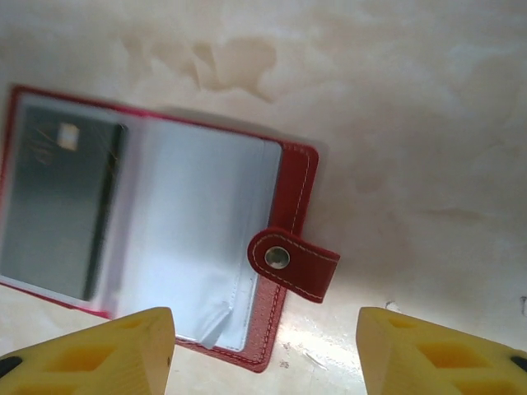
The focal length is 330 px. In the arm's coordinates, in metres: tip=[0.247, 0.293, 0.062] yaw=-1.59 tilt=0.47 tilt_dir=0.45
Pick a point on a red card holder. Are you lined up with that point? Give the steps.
Red card holder: pixel (290, 263)
Spot straight below the gripper: (287, 282)
Gap right in the picture ≈ 0.001 m
Gap up in the picture ≈ 0.008 m
Picture right, in the arm's axes = (cos(yaw), sin(yaw)) = (cos(-1.59), sin(-1.59)) = (-0.019, -1.000)
Picture up, in the arm's axes = (-sin(yaw), cos(yaw)) = (1.000, -0.019)
Move = gap right × picture right + gap up × picture up = 0.001 × (-0.019, -1.000) + 0.008 × (1.000, -0.019) = (0.008, -0.001) m
Goal = tip + move = (0.247, 0.293) + (0.008, -0.001) = (0.255, 0.292) m
Distance to move = √(0.008² + (-0.001)²) = 0.008 m
Lined up (within 0.02 m)? 0.008 < 0.02, so yes
